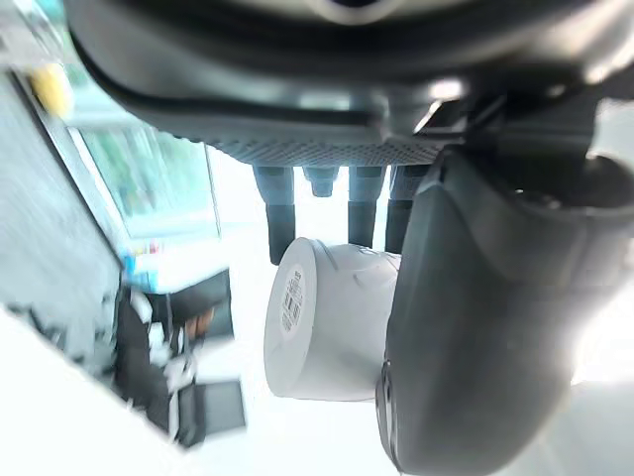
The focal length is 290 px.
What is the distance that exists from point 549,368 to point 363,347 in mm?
52

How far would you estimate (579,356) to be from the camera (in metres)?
0.050

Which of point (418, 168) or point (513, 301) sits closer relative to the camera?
point (513, 301)

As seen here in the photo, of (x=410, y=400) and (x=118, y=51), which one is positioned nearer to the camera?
(x=118, y=51)

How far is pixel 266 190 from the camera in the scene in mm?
128

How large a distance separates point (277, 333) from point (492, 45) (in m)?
0.102

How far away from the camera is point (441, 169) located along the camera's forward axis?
5.3 cm

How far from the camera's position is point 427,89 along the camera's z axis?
0.148 ft

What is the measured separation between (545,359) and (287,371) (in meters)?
0.076

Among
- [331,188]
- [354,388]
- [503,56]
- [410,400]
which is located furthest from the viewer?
[331,188]

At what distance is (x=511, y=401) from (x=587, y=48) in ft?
0.190

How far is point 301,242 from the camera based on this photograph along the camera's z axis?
0.109 metres

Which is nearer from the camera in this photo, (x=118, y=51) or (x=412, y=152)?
(x=118, y=51)

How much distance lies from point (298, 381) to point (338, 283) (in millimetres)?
35

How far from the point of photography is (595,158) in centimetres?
4.6

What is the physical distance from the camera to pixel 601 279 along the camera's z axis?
1.75 inches

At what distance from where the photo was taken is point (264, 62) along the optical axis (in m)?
0.042

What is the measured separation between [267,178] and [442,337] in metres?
0.094

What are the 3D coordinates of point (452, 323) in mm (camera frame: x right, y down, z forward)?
(22, 13, 53)

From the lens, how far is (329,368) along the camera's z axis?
9.9 centimetres

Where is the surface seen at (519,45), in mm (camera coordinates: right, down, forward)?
(25, -27, 39)

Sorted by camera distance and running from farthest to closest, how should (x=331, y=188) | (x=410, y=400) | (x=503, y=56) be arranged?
(x=331, y=188)
(x=410, y=400)
(x=503, y=56)

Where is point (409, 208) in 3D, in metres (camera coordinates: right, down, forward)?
(0.035, -0.019, 0.130)
